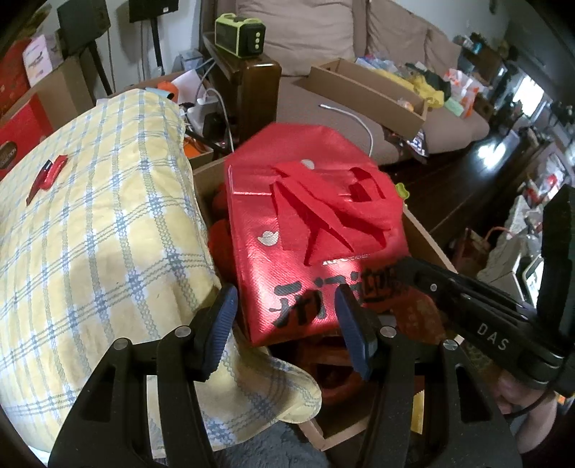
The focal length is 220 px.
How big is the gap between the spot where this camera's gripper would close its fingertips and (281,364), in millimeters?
65

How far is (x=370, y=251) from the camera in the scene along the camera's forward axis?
153mm

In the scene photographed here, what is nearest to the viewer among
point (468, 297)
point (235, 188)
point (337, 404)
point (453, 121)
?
point (468, 297)

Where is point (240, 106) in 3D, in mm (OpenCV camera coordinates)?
(-87, -242, 374)

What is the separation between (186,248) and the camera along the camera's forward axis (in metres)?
0.125

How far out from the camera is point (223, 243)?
6.40 inches

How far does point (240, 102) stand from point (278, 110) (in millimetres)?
180

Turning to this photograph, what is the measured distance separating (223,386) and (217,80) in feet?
1.996

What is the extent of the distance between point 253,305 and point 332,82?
2.153ft

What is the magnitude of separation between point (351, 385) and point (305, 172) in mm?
207

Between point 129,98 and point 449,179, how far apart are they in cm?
164.6

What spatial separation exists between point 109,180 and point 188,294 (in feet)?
0.412

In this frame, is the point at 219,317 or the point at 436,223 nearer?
the point at 219,317

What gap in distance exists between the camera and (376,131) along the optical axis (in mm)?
554

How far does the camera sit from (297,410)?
12.5cm

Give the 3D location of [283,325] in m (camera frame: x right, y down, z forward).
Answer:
(-0.002, 0.057, 0.127)

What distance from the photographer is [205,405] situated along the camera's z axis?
3.12 inches

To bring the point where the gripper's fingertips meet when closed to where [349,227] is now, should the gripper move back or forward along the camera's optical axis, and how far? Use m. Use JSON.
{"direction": "forward", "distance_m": 0.025}

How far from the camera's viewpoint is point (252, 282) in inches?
5.08

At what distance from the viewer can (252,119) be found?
40.3cm

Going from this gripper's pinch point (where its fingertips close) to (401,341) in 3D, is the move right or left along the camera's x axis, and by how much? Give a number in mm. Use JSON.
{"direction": "right", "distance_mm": 44}

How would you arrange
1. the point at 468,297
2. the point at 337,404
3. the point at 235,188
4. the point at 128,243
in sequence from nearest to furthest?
the point at 468,297
the point at 128,243
the point at 235,188
the point at 337,404

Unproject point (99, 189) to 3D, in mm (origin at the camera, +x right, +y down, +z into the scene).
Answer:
(-155, -35, 133)

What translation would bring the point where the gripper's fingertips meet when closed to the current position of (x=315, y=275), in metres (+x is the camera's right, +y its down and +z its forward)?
(0.019, -0.007, 0.009)

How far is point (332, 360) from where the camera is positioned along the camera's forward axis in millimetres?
193

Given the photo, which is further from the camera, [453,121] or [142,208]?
[453,121]
